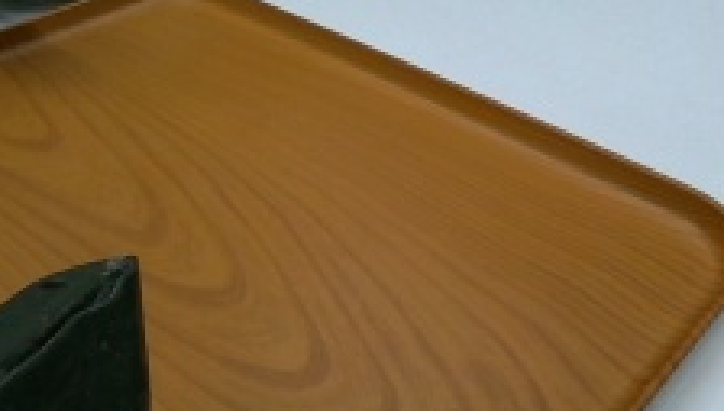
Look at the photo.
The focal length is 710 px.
**Tell me how far into the scene the spot at (x=463, y=95) sits, measured from the camera.**
12.5 inches.

**If I'm looking through this camera, how far away is the spot at (x=311, y=50)?**
14.8 inches.

**What's the range from the camera to the spot at (x=641, y=202)?**
10.3 inches.

**Please compute the straight-line distance between the spot at (x=353, y=66) and the spot at (x=463, y=95).**
2.6 inches.

**What's the 3D distance the spot at (x=499, y=199) to the spot at (x=421, y=37)?**
5.8 inches.

**I need to know: is the spot at (x=353, y=66) over 20 inches from the camera? Yes or no?**
No.

**Is the spot at (x=421, y=37) in front of the spot at (x=499, y=199), as seen from the camera? Yes or no?**
No.

